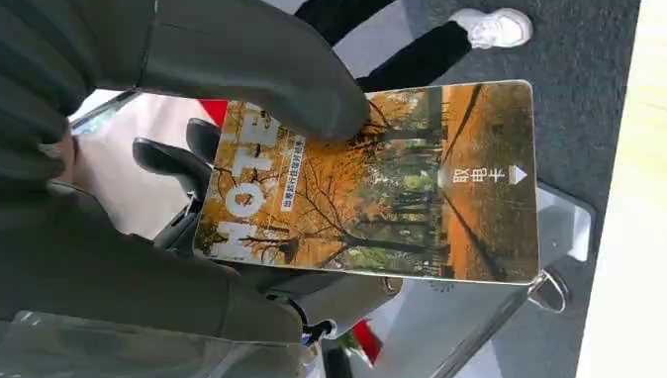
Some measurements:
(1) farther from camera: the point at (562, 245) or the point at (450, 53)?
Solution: The point at (562, 245) is farther.
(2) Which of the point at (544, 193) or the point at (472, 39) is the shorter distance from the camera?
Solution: The point at (472, 39) is closer.
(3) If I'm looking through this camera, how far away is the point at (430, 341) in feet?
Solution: 4.2 feet, roughly.
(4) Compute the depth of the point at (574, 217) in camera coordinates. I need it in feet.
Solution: 4.5 feet from the camera.
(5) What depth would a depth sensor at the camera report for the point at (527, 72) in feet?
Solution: The point at (527, 72) sits about 4.1 feet away.
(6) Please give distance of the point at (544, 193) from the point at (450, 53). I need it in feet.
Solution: roughly 2.0 feet
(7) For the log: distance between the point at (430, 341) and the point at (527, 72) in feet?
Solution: Roughly 2.8 feet in a straight line.
